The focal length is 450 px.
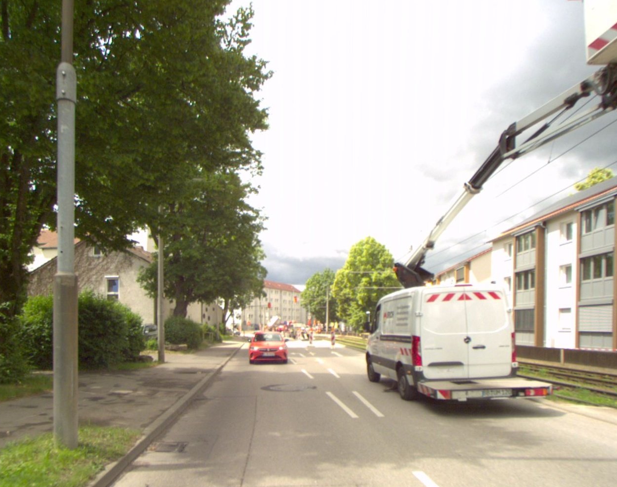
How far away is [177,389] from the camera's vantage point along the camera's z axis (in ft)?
35.2

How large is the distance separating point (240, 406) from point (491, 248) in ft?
134

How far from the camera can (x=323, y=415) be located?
801 cm

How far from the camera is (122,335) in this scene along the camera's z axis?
14.7 m

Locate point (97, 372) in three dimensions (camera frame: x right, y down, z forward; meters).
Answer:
(-7.02, 4.19, 13.74)

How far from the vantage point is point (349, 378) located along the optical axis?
13690mm

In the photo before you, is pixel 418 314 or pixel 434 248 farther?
pixel 434 248

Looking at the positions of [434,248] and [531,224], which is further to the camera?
[531,224]

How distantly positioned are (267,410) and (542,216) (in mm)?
29841

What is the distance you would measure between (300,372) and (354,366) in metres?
3.00

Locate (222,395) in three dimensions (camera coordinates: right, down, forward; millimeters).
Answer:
(-2188, 3787, 10545)

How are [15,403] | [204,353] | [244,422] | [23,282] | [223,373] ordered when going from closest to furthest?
[244,422] < [15,403] < [23,282] < [223,373] < [204,353]

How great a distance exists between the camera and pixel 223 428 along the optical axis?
278 inches

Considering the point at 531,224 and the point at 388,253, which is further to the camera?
the point at 388,253

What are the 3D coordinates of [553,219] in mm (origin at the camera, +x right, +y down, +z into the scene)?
(15179, -1151, 30412)

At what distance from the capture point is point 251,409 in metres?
8.63

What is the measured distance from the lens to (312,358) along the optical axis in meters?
22.8

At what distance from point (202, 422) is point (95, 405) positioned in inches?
98.3

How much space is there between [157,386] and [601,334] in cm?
2329

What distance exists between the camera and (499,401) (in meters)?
6.94

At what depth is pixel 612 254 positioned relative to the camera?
955 inches

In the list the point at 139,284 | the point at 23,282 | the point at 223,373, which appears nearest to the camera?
the point at 23,282

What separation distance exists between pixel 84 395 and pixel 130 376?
3.93 metres
